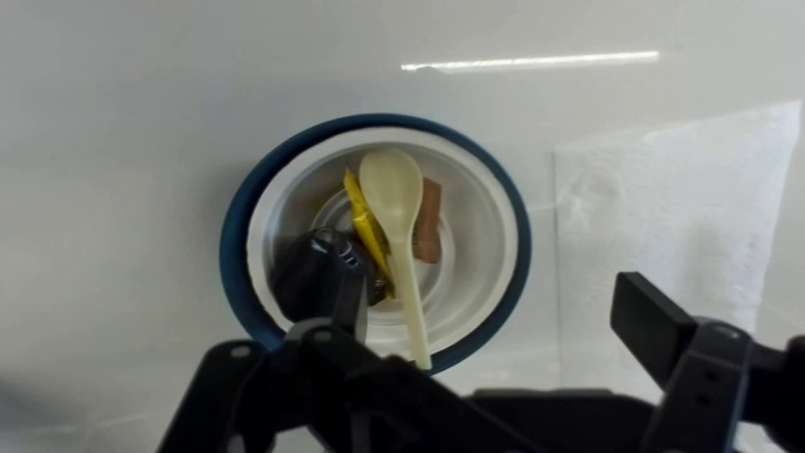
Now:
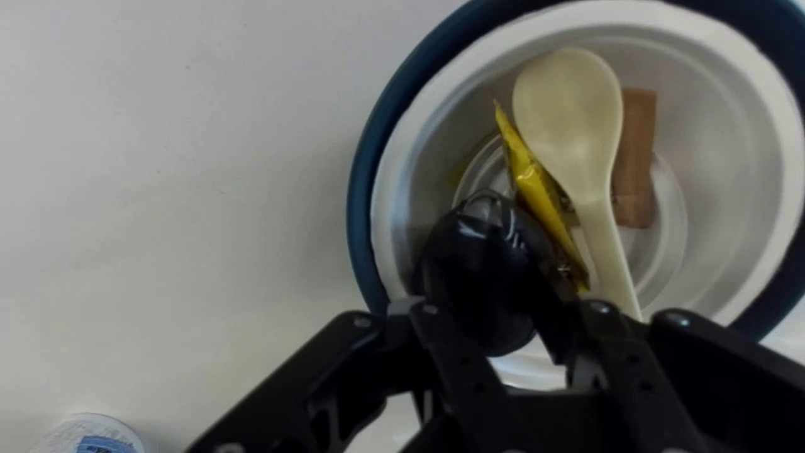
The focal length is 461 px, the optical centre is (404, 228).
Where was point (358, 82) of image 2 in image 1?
[254, 129]
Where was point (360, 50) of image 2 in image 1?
[259, 107]
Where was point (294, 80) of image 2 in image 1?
[204, 117]
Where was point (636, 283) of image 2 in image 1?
[423, 298]
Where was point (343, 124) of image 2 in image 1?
[238, 155]
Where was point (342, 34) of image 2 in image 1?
[247, 93]
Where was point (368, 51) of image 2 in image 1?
[265, 109]
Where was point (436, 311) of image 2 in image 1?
on the gripper
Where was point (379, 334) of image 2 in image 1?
on the gripper
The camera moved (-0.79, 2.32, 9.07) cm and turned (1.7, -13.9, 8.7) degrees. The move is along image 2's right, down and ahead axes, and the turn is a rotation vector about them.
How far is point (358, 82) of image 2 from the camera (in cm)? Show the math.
Match in image 1: (254, 129)
Lens distortion: small
Without the rotation = (254, 129) rotated by (-1.7, 13.9, -8.7) degrees = (360, 162)
Shift in y = 162 - 82 = 80 px
Pixels from centre = 162 - 228 = -66 px
Depth = (focal length * move down - pixels from centre * move ahead) / shift = (461 * 2.32 - (-66) * 9.07) / 80 = (1069.52 - (-598.62)) / 80 = 1668.14 / 80 = 20.9 cm
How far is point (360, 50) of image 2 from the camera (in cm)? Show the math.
Match in image 1: (259, 107)
Lens distortion: small
Without the rotation = (259, 107) rotated by (-1.7, 13.9, -8.7) degrees = (361, 141)
Shift in y = 141 - 50 = 91 px
Pixels from centre = 141 - 228 = -87 px
Depth = (focal length * move down - pixels from centre * move ahead) / shift = (461 * 2.32 - (-87) * 9.07) / 91 = (1069.52 - (-789.09)) / 91 = 1858.61 / 91 = 20.4 cm
